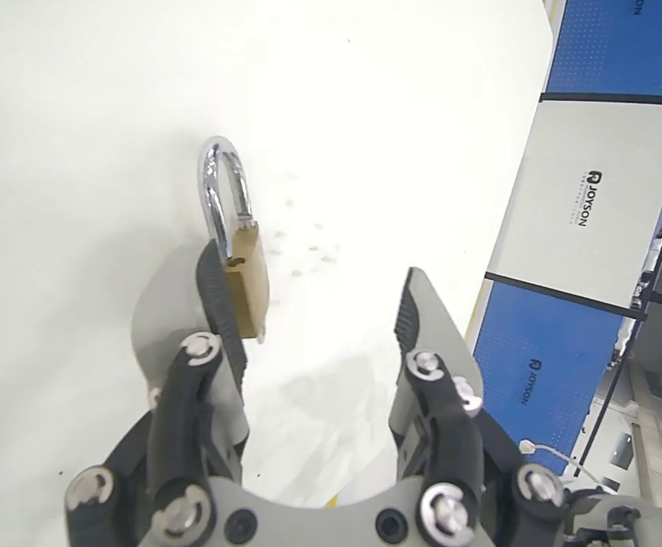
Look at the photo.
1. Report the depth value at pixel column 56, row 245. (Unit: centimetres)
11.1 centimetres
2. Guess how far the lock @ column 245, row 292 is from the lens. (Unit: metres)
0.130 metres
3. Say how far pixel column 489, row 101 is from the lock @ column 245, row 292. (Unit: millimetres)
360 millimetres
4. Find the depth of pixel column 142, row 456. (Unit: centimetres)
7.5 centimetres
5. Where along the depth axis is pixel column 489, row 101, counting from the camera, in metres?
0.368 metres
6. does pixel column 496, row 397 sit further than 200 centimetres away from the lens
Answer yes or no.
yes
